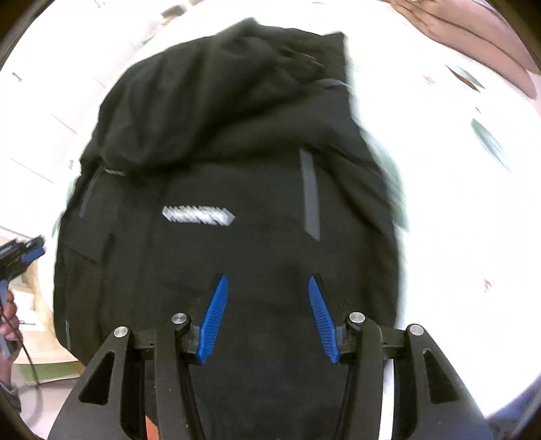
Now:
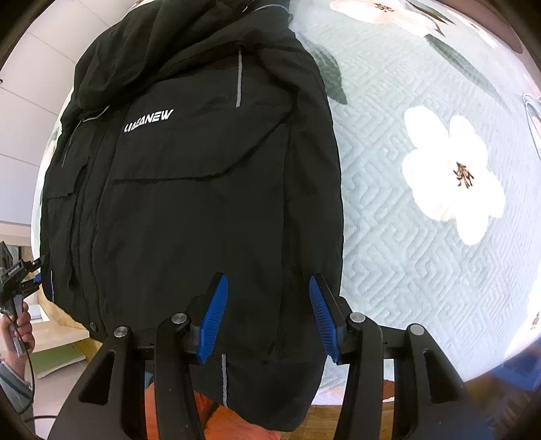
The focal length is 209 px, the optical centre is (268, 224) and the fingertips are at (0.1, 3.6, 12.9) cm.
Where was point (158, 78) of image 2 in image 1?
[207, 157]
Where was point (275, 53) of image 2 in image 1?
[352, 169]
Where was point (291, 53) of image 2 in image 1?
[370, 174]
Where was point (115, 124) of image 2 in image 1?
[150, 196]
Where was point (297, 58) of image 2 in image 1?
[376, 183]
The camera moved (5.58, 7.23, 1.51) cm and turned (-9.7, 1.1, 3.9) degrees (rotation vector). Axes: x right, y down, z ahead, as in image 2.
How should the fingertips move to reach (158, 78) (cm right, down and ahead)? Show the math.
Same point in image 1: (207, 157)
Lens distortion: too large to triangulate
Depth: about 16.7 cm
Right of the camera: about -12.4 cm
Down from the camera: about -16.5 cm
From the fingertips = (right, down, depth) - fingertips = (-12.4, -16.5, 16.7) - (0.1, 3.6, 12.9) = (-12.5, -20.1, 3.8) cm
Between the fingers? no
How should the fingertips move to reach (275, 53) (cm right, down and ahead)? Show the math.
Same point in image 1: (352, 169)
Lens distortion: too large to triangulate
Depth: about 13.8 cm
Right of the camera: about 0.6 cm
Down from the camera: about -15.0 cm
From the fingertips = (right, down, depth) - fingertips = (0.6, -15.0, 13.8) - (0.1, 3.6, 12.9) = (0.5, -18.6, 0.9) cm
Between the fingers? no
